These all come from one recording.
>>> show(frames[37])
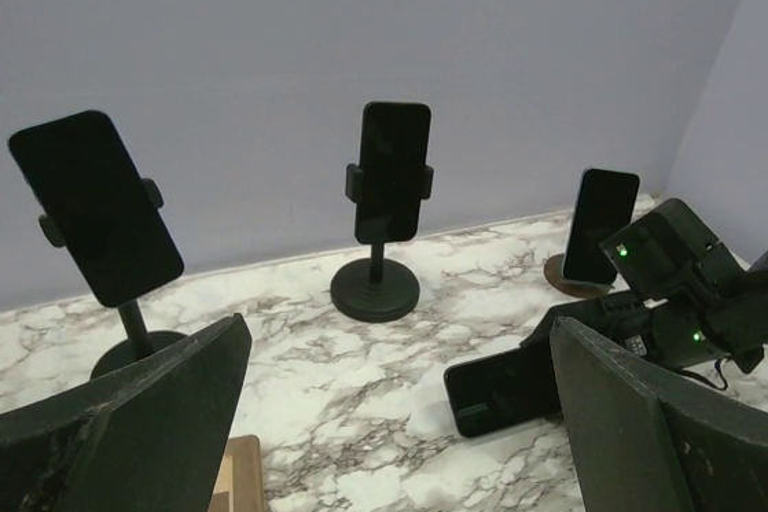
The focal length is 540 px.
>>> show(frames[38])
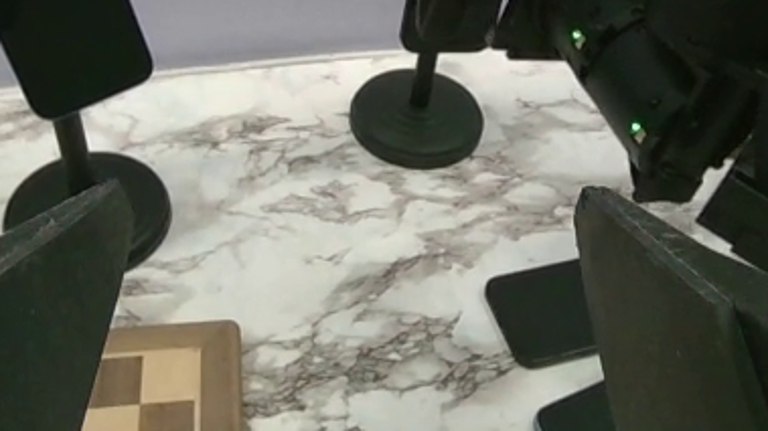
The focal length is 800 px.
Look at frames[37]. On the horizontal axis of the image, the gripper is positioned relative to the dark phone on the right.
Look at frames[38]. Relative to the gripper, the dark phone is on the right.
